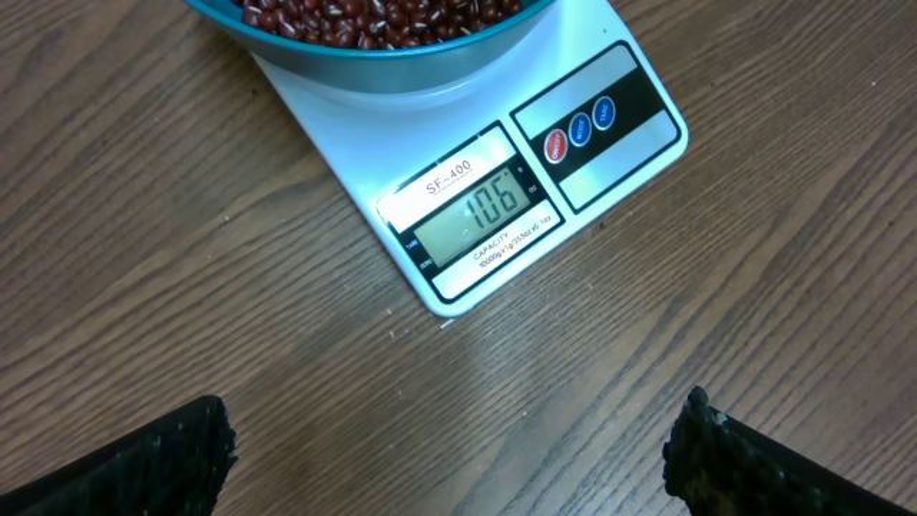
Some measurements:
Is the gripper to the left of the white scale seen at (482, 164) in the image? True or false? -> True.
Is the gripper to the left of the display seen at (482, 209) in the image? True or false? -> True.
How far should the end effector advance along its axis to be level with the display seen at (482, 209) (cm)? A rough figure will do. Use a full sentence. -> The display seen at (482, 209) lies ahead of the gripper tips, along the gripper axis, by 13 cm.
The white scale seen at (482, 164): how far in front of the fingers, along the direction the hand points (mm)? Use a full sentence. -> Depth-wise, along the approach, the white scale seen at (482, 164) lies in front of the fingers by 136 mm.
